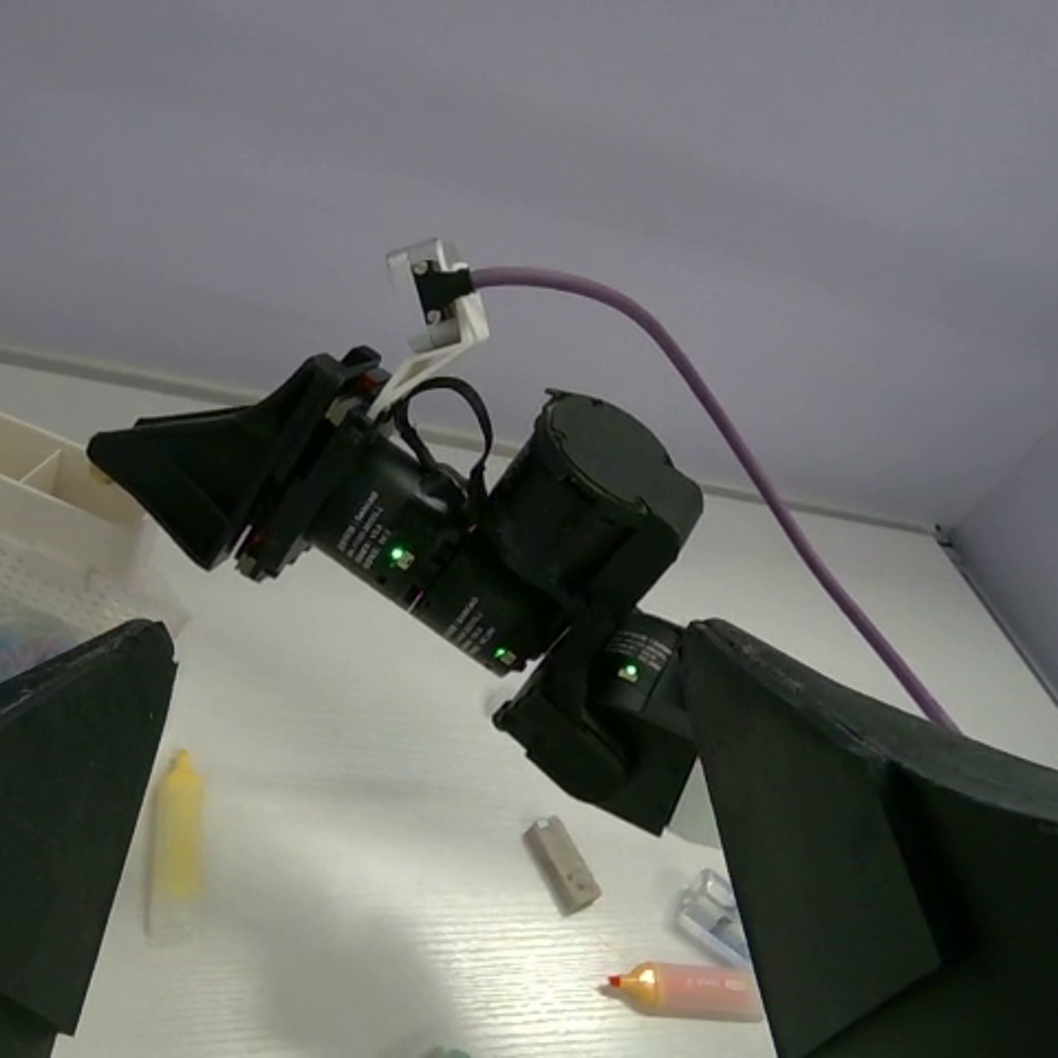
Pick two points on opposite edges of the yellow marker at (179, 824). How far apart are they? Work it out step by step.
True size: about 10.3 cm
Opposite edges: (172, 943), (185, 749)
Size in pixels = sqrt((185 - 172)^2 + (943 - 749)^2) = 194 px
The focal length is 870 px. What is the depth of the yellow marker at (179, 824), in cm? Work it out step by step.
Distance from the camera = focal length * true size / size in pixels = 870 * 10.3 / 194 = 46.2 cm
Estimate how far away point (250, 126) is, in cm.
61.4
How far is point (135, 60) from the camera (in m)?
0.574
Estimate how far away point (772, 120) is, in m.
0.661
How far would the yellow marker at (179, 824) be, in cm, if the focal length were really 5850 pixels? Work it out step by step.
Distance from the camera = focal length * true size / size in pixels = 5850 * 10.3 / 194 = 310.6 cm
